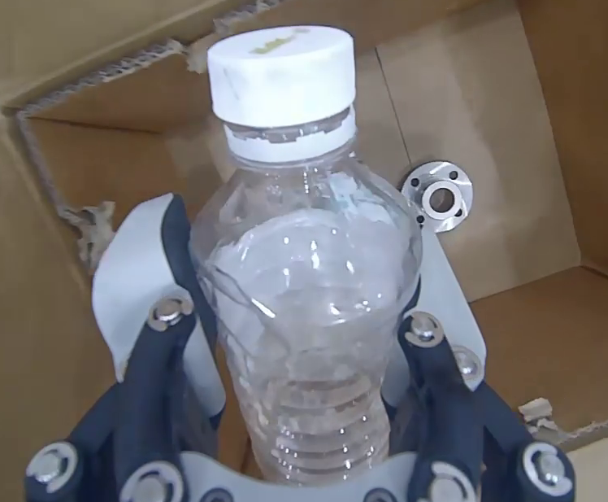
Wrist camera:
sensor-to-point x=33, y=207 distance: 17.6 cm
point x=255, y=207 camera distance: 9.6 cm
which nearer point x=140, y=19 vs point x=225, y=80: point x=225, y=80
